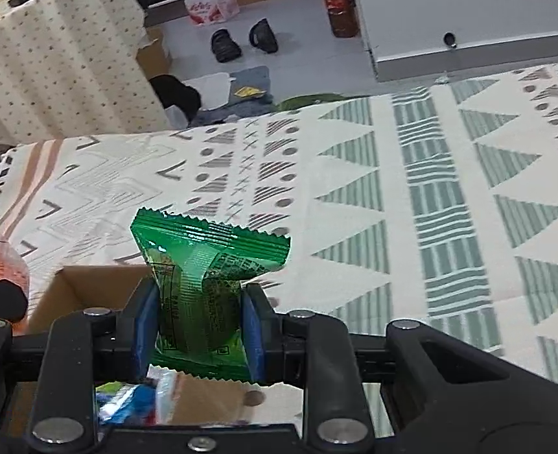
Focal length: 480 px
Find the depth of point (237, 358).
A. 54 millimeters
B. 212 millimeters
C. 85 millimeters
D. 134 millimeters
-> D. 134 millimeters
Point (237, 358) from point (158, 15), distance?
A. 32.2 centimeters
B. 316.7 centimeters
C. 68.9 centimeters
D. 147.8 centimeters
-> B. 316.7 centimeters
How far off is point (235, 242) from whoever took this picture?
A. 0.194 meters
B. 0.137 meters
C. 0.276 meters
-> B. 0.137 meters
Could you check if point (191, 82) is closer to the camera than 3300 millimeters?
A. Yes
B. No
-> A. Yes
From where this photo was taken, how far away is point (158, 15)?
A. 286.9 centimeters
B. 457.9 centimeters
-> A. 286.9 centimeters
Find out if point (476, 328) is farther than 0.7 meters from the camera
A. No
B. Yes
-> A. No
